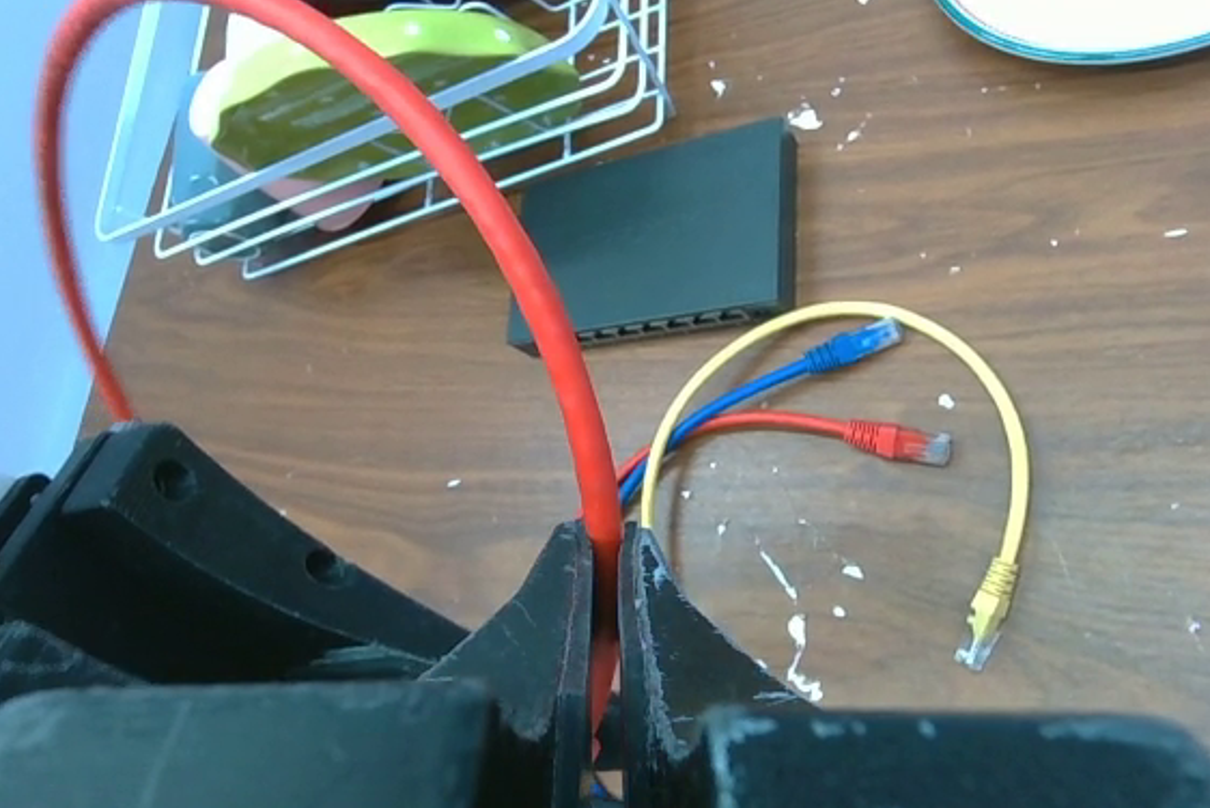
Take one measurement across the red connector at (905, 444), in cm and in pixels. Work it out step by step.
True span ≈ 4.4 cm
Edge pixels: (847, 433), (951, 453)
Span in pixels = √((951 - 847)² + (453 - 433)²) = 106 px
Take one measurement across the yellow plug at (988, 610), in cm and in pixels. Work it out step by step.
True span ≈ 4.5 cm
Edge pixels: (972, 669), (1003, 561)
Span in pixels = √((1003 - 972)² + (669 - 561)²) = 112 px
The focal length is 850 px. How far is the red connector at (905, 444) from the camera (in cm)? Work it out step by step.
Distance = focal length × true span / span in pixels = 850 × 4.4 / 106 = 35.3 cm
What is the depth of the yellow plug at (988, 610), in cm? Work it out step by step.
Distance = focal length × true span / span in pixels = 850 × 4.5 / 112 = 34.2 cm
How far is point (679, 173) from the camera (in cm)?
44.1
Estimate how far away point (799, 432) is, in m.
0.397
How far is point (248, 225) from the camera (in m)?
0.564
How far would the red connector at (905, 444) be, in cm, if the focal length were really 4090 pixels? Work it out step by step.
Distance = focal length × true span / span in pixels = 4090 × 4.4 / 106 = 169.8 cm
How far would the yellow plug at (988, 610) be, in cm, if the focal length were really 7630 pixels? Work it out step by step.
Distance = focal length × true span / span in pixels = 7630 × 4.5 / 112 = 306.6 cm
